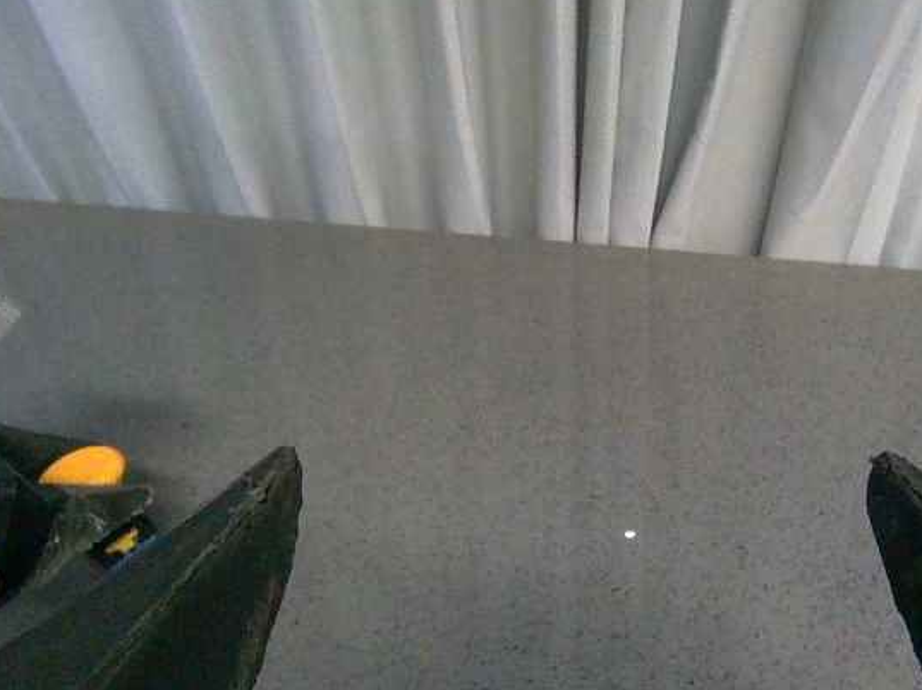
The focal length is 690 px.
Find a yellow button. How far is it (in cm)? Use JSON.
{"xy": [95, 464], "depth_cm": 33.5}
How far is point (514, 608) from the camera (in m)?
0.348
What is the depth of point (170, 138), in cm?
75.2
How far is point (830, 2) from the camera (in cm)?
49.7
